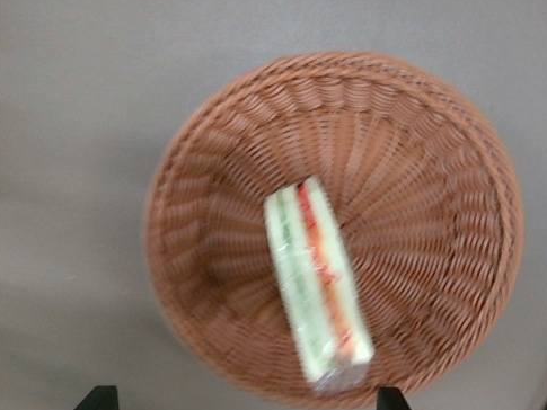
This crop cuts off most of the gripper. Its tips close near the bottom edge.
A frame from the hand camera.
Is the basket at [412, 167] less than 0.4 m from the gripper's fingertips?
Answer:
Yep
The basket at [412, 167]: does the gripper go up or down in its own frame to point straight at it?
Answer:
Up
